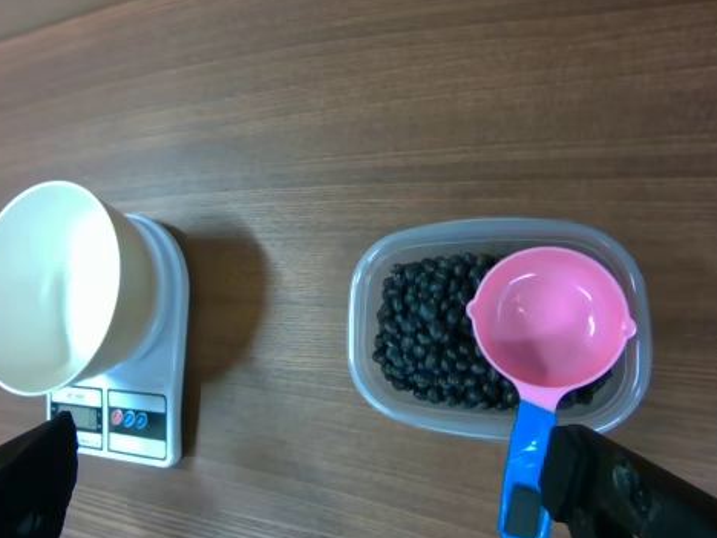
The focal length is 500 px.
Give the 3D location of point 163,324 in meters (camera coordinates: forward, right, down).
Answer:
(0.411, -0.166, 0.047)

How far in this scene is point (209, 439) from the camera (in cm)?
41.2

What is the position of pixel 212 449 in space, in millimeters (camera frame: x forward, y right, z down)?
(409, -123, 152)

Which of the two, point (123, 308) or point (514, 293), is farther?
point (123, 308)

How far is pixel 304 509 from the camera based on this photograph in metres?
0.377

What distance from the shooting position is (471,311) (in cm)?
27.4

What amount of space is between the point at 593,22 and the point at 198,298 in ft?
1.238

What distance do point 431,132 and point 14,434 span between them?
19.91 inches

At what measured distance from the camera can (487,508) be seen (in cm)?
33.8

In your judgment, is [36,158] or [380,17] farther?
[36,158]

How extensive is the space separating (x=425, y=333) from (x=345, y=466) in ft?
0.445

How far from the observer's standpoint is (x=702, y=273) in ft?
1.052

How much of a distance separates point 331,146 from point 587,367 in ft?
0.844

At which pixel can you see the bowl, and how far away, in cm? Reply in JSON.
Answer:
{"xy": [48, 282], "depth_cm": 42.7}

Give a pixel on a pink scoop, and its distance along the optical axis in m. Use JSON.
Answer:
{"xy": [550, 316], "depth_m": 0.287}

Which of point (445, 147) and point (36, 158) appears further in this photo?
point (36, 158)

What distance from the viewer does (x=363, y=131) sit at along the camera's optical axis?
1.341 ft

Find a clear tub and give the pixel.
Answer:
(368,373)

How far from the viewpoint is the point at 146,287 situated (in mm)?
382

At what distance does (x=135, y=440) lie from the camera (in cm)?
41.4
